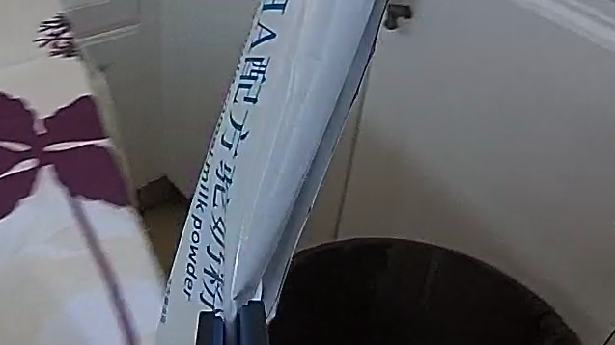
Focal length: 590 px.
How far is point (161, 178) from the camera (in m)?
1.08
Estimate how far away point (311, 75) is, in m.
0.12
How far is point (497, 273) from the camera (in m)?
0.45
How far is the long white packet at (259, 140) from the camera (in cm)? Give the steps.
Actual size ≈ 2.6 cm
Opposite edges: (216, 125), (327, 164)
Size in the image = √((327 - 216)² + (164 - 125)²) = 118 px
Distance = focal length · actual size / size in the image = 590 · 2.6 / 118 = 13.0 cm
